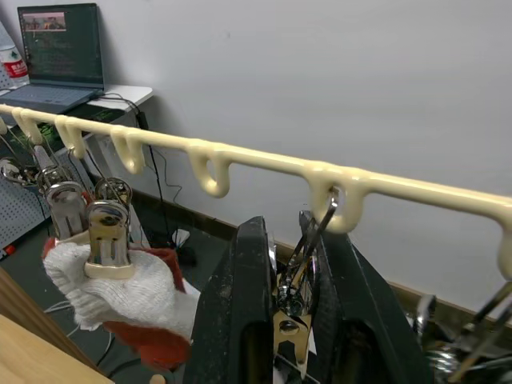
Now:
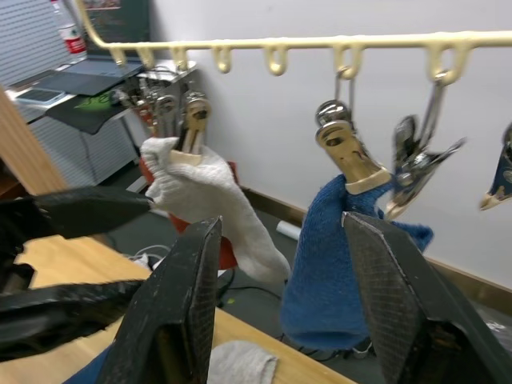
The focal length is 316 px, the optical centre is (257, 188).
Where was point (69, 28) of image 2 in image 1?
[8, 50]
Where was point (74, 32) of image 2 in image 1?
[13, 54]
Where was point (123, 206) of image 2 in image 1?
moved
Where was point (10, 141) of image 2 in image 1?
out of view
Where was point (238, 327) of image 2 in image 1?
out of view
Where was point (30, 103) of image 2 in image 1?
out of view
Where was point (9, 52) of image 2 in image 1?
out of view
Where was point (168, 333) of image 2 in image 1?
on the gripper
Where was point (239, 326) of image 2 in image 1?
out of view
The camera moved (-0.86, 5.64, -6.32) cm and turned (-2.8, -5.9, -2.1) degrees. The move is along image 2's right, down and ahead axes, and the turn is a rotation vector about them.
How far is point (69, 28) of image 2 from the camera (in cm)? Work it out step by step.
Same point in image 1: (8, 50)
Lens distortion: small
With the camera's turn undone = (8, 50) rotated by (2.8, 5.9, 2.1) degrees = (57, 34)
Disparity in x = 57 - 69 = -12 px
Pixels from centre = 57 - 257 = -200 px
Depth = (focal length · move right - pixels from centre · move ahead) / disparity = (316 · (-0.86) - (-200) · (-6.32)) / (-12) = (-271.76 - 1264) / (-12) = -1535.76 / (-12) = 128.0 cm
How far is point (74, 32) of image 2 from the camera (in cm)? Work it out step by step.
Same point in image 1: (13, 54)
Lens distortion: small
With the camera's turn undone = (13, 54) rotated by (2.8, 5.9, 2.1) degrees = (62, 38)
Disparity in x = 62 - 74 = -12 px
Pixels from centre = 62 - 257 = -195 px
Depth = (focal length · move right - pixels from centre · move ahead) / disparity = (316 · (-0.86) - (-195) · (-6.32)) / (-12) = (-271.76 - 1232.4) / (-12) = -1504.16 / (-12) = 125.3 cm
